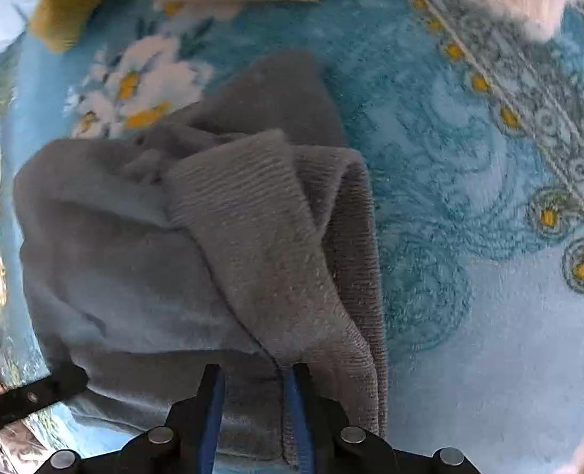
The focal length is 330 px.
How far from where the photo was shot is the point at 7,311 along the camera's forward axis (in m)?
0.387

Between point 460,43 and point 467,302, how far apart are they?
98 mm

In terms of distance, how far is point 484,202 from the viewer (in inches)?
4.05

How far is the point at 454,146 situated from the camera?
10.6 cm

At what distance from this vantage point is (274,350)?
0.111 metres

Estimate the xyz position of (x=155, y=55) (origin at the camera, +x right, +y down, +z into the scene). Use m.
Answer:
(-0.080, -0.117, 0.170)

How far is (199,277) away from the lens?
0.117 m

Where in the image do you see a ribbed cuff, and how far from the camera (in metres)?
(241, 190), 0.107 metres

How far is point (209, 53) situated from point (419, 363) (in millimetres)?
177

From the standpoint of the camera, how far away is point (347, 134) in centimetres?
12.4

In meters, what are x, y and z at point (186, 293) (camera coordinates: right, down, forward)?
(-0.040, 0.021, 0.118)

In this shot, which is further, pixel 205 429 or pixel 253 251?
pixel 253 251

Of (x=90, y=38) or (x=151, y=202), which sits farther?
(x=90, y=38)

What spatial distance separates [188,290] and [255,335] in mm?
31

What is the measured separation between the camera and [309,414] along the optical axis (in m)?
0.082

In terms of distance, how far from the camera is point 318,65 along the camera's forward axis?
0.126 metres
